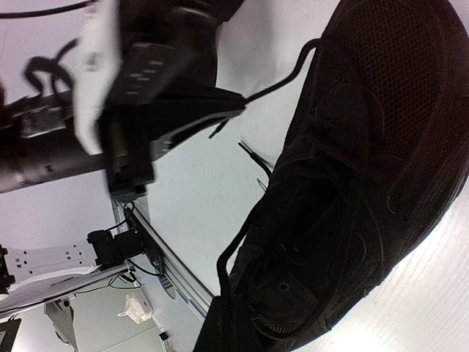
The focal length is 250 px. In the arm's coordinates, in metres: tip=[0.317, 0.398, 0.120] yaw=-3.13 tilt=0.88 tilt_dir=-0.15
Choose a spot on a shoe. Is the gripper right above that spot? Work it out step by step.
Shoe: pixel (371, 168)
Going straight down, the gripper lands at: (268, 280)
Offset right in the picture ≈ 0.027 m
Offset up in the picture ≈ 0.054 m
Picture right, in the arm's axes = (cos(yaw), sin(yaw)) = (cos(-3.13), sin(-3.13)) = (-1.000, -0.012)
Picture up, in the arm's axes = (-sin(yaw), cos(yaw)) = (0.012, -1.000)
Move = offset right * picture right + offset up * picture up = 0.027 * (-1.000, -0.012) + 0.054 * (0.012, -1.000) = (-0.026, -0.054) m
Goal = tip + move = (0.317, 0.398) + (-0.026, -0.054) = (0.291, 0.344) m
Distance to move = sqrt((-0.026)^2 + (-0.054)^2) = 0.060 m
Lined up (within 0.02 m)? 0.060 >= 0.02, so no
